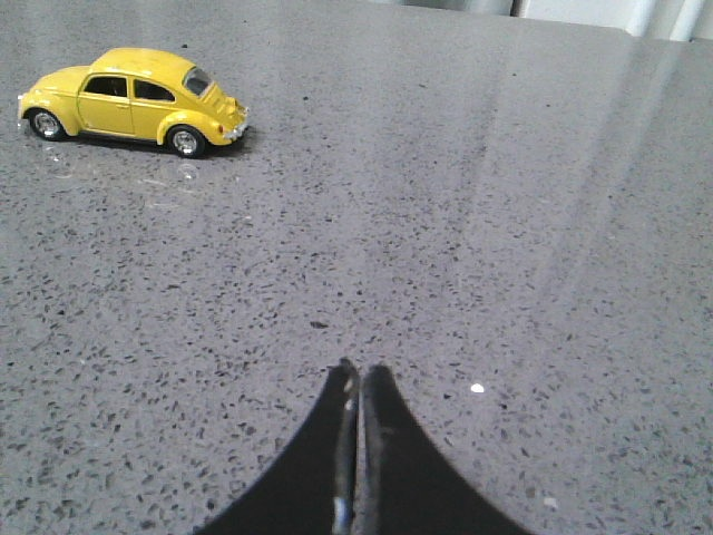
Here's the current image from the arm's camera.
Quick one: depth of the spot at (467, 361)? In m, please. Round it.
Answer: Approx. 0.18 m
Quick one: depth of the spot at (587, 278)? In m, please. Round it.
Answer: Approx. 0.23 m
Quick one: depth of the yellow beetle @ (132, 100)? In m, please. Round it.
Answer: Approx. 0.26 m
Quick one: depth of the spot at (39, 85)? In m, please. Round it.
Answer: Approx. 0.27 m
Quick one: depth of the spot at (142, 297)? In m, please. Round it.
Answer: Approx. 0.19 m
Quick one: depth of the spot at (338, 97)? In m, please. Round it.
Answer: Approx. 0.36 m
